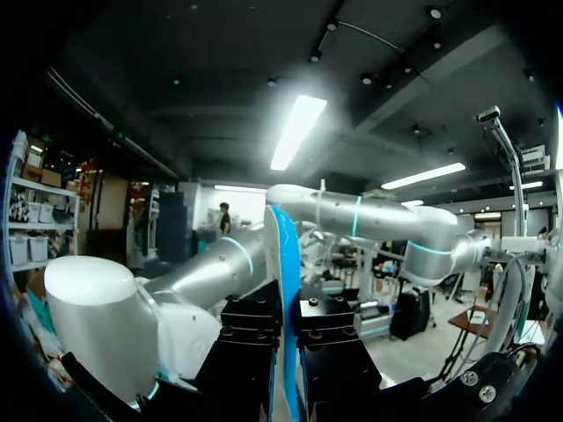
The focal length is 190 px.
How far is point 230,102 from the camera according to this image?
7.495 ft

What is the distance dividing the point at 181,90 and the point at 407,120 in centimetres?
349.4

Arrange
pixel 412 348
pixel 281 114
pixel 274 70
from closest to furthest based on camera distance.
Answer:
pixel 412 348
pixel 274 70
pixel 281 114

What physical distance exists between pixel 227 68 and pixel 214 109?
2.513 ft

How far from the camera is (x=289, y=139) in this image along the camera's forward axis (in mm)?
2228

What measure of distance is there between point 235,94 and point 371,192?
4.414 meters

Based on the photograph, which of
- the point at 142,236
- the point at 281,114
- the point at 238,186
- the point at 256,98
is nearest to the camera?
the point at 256,98

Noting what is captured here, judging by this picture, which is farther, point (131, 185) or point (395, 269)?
point (131, 185)

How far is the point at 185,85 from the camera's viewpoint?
6.111 feet

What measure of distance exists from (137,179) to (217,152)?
2.179 metres

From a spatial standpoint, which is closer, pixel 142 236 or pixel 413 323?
pixel 413 323

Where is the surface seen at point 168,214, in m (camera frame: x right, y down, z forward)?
(-1.148, -0.016, 1.537)

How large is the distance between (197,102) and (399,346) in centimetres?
409.8

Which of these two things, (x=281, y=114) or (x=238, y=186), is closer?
(x=281, y=114)

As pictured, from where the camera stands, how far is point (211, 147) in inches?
149.36

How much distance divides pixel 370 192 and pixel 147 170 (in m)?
6.211

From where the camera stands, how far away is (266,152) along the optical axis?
3.897 m

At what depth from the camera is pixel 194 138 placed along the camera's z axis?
339.3cm

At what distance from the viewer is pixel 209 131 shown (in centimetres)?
314.5

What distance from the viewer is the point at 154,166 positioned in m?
3.772

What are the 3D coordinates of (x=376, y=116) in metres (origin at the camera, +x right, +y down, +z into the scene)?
(1.153, -1.301, 1.968)

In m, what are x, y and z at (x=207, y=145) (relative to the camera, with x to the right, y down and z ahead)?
(-1.804, -1.602, 3.704)

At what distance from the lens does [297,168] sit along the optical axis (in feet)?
14.928
